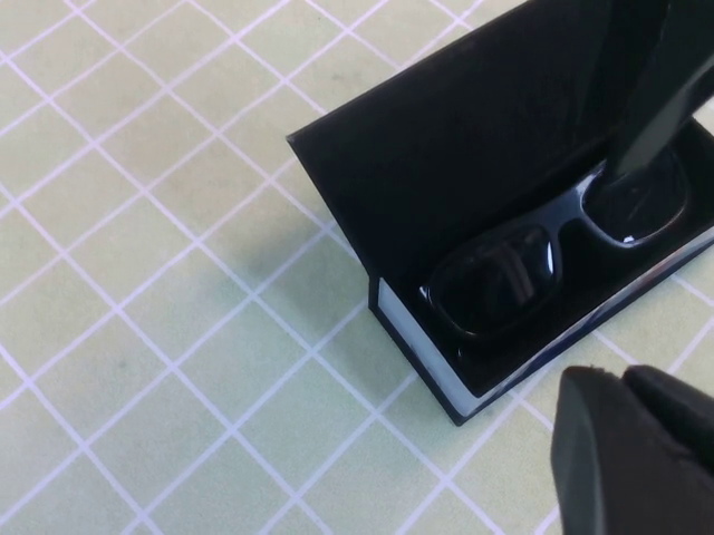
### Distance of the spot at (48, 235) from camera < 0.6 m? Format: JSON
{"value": true}

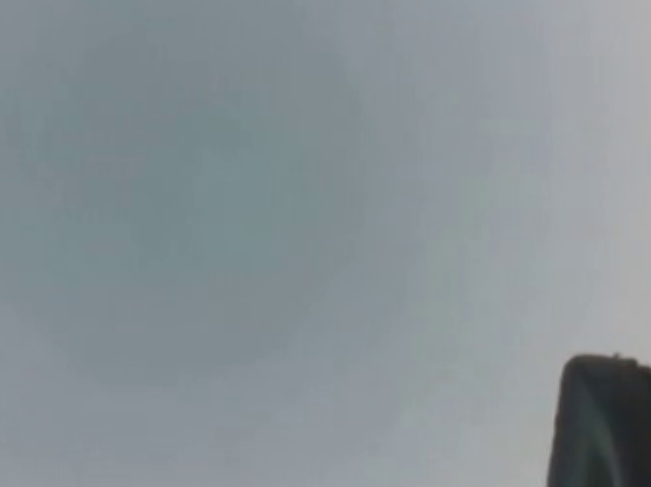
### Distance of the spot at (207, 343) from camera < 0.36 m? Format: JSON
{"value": false}

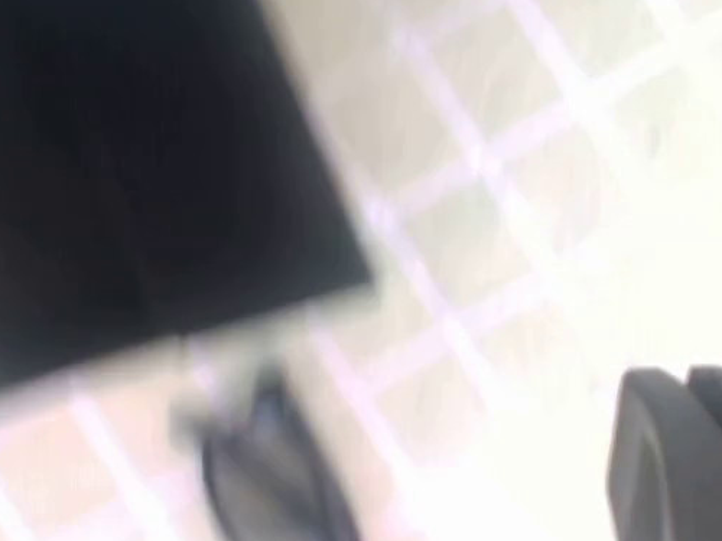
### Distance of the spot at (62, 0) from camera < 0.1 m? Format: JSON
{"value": false}

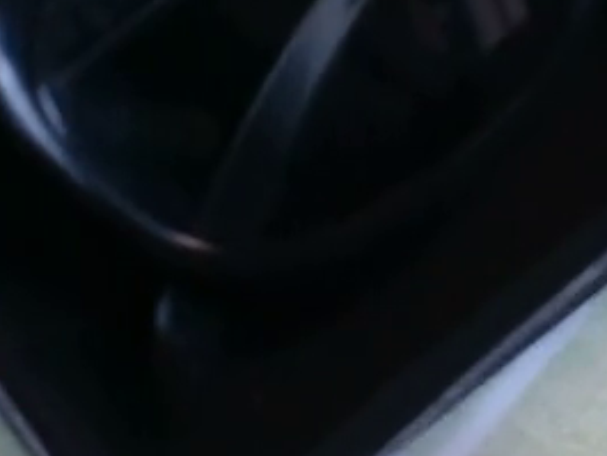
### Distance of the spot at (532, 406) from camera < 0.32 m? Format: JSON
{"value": true}

